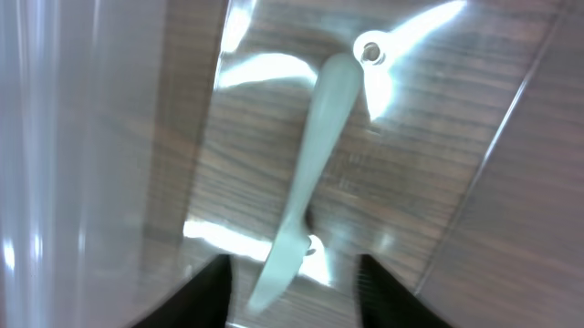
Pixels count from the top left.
[INFO] depth at the surface at (492, 97): 0.158 m
[INFO] estimated depth of the surface at (338, 122): 0.166 m
[INFO] the surface at (75, 234) depth: 0.216 m
[INFO] distance the surface at (154, 300) to the surface at (135, 113): 0.143 m
